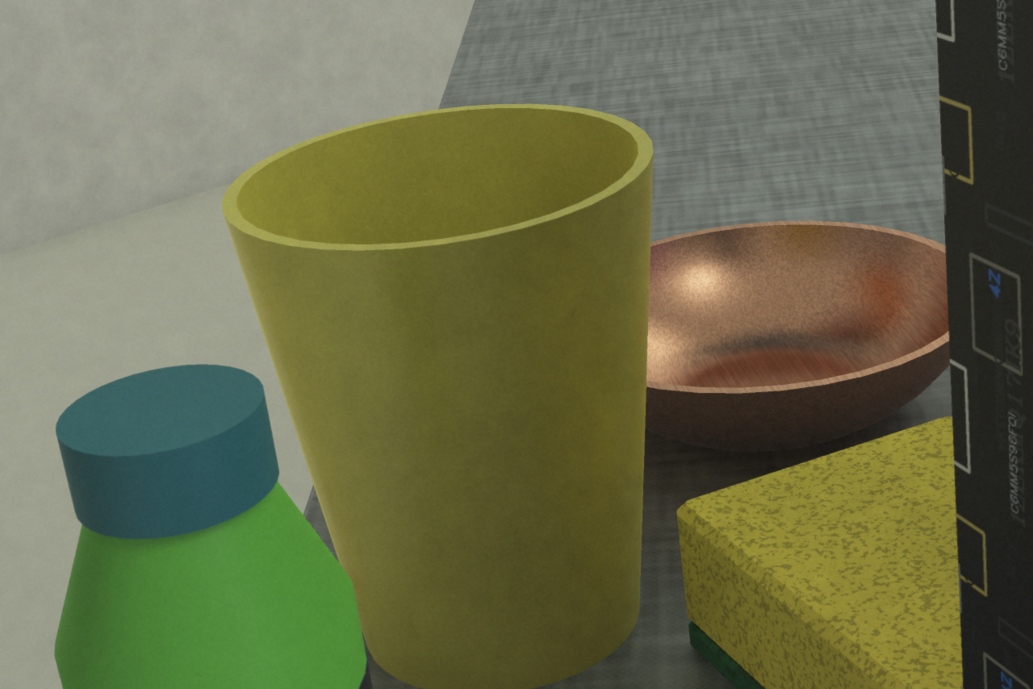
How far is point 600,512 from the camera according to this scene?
0.402m

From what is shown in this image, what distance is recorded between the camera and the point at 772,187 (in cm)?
67.9

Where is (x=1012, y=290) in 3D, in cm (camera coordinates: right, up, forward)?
(6.6, 0.7, 26.2)

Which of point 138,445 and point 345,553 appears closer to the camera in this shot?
point 138,445

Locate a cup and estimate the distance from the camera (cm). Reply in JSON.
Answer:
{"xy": [466, 375], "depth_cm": 37.3}

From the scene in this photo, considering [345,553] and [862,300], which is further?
[862,300]

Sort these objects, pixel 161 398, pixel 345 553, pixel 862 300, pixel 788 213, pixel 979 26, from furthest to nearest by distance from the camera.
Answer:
pixel 788 213, pixel 862 300, pixel 345 553, pixel 161 398, pixel 979 26

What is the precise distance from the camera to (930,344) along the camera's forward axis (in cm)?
47.1

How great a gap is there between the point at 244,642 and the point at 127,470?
0.030 meters

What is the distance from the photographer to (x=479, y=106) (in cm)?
43.7

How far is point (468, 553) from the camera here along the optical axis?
39.4 cm

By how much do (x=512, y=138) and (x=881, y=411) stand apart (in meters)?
0.116

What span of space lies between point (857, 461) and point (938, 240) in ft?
0.718

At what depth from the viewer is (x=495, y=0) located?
983 millimetres

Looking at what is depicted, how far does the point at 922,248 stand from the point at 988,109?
27.9 centimetres

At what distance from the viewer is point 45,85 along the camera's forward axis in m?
3.360

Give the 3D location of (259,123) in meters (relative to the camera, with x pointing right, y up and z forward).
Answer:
(-0.471, 0.404, 3.610)

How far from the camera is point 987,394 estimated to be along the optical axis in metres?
0.274
